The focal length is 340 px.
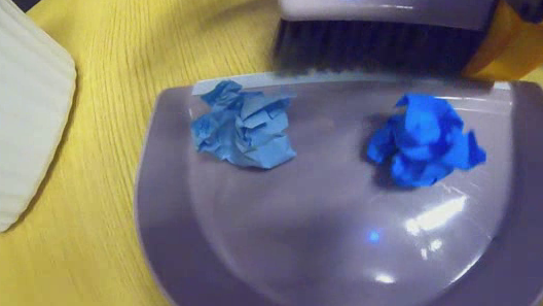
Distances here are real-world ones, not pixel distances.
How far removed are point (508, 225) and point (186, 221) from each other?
0.539 ft

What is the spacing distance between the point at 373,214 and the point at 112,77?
23.4cm

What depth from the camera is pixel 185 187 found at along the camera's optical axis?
0.17m

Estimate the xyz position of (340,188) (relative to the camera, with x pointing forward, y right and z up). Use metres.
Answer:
(0.161, 0.035, -0.020)

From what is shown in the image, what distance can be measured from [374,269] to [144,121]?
181mm

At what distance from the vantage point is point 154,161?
16.1 cm

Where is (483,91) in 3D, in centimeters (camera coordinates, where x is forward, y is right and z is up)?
(15.6, 11.5, 4.6)

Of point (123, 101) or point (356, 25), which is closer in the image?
point (356, 25)

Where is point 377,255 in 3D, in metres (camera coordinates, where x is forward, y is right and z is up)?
(0.145, 0.051, -0.055)

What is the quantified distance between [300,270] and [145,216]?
0.08 m

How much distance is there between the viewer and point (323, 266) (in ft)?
0.49

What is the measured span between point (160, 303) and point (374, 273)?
124mm

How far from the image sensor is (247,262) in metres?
0.16

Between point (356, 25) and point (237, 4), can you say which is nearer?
point (356, 25)

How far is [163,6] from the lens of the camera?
0.27 metres

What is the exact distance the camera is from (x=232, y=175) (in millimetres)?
175

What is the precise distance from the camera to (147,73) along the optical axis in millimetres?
235

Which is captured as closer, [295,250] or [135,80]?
[295,250]

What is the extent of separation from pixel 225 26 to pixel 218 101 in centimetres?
9.5

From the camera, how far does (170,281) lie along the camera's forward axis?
0.402 feet

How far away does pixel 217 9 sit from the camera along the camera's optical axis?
24.4 centimetres
